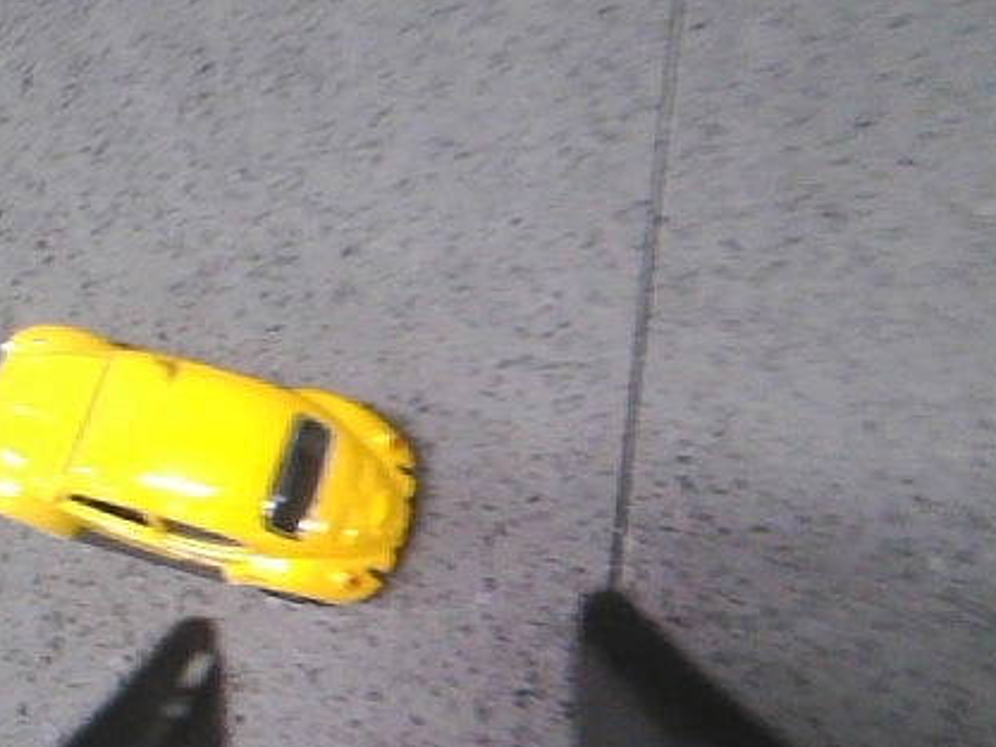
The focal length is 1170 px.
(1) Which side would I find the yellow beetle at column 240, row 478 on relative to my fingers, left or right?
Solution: Left
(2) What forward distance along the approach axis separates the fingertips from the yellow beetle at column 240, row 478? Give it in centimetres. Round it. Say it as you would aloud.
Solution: Twelve centimetres
